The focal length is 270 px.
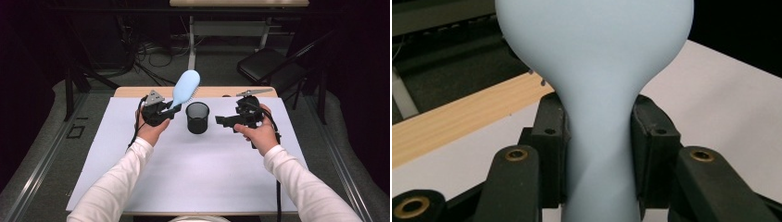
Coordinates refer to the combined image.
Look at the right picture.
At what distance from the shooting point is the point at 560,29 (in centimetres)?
8.7

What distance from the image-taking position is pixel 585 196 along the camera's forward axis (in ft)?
0.270

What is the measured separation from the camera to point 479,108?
15.37 inches

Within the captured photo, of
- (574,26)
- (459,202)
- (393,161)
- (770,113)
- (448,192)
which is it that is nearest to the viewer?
(459,202)

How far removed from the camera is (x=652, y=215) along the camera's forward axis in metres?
0.258

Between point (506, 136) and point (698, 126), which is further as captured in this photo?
point (698, 126)

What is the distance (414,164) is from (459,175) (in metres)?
0.054

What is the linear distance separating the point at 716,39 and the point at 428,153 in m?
0.718

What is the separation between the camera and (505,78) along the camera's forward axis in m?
1.543

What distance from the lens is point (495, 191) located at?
2.34 inches

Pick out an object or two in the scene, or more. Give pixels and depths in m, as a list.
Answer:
- light blue hairbrush (593, 59): 0.089 m

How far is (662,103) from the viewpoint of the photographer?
0.388 meters

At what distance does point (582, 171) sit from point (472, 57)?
1.781 m

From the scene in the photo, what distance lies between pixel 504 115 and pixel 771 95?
0.405 m

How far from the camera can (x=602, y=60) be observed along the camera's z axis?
8.9 centimetres

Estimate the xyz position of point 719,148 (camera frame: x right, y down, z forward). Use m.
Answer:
(0.160, 0.044, 0.331)

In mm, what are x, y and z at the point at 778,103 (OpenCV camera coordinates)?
(284, -10, 408)
